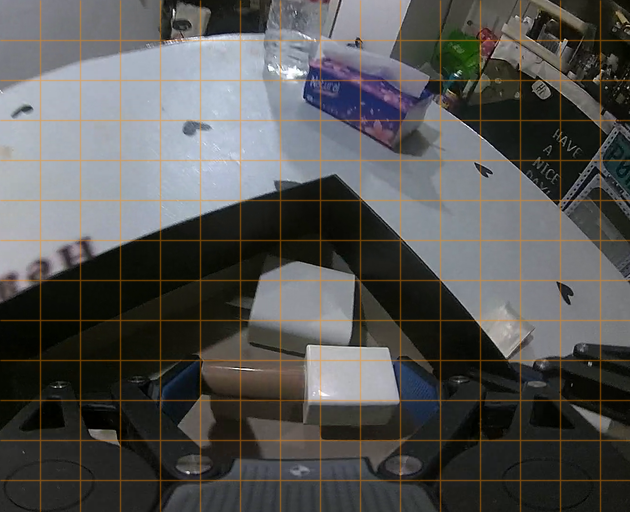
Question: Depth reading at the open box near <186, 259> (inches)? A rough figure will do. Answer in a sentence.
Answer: It's roughly 6 inches from the lens.

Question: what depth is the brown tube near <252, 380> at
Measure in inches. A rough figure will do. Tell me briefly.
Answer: About 5 inches.

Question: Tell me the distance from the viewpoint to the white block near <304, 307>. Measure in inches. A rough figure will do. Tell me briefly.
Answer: Close to 7 inches.

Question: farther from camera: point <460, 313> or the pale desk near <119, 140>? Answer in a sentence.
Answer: That's the pale desk near <119, 140>.

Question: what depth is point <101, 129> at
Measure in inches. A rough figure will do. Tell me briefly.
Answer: Roughly 11 inches from the viewpoint.

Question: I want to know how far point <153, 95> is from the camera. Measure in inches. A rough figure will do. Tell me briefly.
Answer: Looks like 13 inches.

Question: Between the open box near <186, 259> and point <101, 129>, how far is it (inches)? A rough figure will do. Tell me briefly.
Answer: Straight line: 9 inches.

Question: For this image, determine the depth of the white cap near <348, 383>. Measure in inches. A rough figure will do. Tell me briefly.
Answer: 5 inches.

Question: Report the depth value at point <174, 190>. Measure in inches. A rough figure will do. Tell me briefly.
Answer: 10 inches.

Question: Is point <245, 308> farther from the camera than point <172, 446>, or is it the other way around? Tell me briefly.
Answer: Farther: point <245, 308>

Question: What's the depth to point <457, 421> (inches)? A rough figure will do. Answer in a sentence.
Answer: The camera is 3 inches from point <457, 421>.

